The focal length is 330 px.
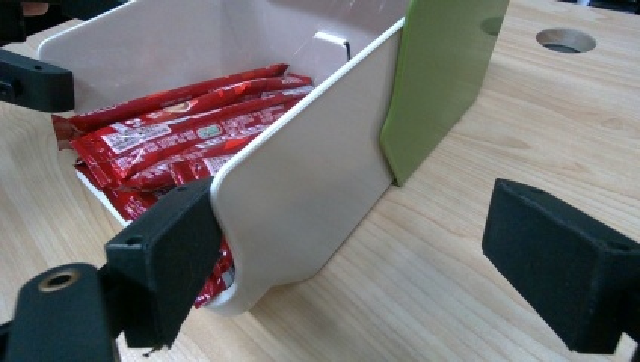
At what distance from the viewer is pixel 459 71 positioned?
0.20 meters

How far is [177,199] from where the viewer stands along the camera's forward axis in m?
0.08

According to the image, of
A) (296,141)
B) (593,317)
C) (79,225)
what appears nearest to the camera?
(593,317)

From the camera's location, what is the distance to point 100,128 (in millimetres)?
166

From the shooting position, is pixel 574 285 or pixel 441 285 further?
pixel 441 285

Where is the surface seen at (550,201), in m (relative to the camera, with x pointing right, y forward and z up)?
(0.055, 0.078, -0.005)

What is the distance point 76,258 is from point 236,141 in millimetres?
133

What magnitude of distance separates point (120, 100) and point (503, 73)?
30.0 centimetres

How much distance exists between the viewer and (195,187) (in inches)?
3.28

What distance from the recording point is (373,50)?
109 millimetres

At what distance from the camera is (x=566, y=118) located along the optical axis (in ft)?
0.81

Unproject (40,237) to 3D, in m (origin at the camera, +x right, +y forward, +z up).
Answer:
(-0.188, 0.219, -0.038)

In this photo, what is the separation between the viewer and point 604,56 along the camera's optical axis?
293mm

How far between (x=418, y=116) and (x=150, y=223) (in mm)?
149

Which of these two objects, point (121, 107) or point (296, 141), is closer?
point (296, 141)

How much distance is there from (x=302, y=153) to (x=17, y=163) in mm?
300

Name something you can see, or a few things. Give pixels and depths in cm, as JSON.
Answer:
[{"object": "wall", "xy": [302, 181], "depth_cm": 10.9}]

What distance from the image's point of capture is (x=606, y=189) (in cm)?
20.4
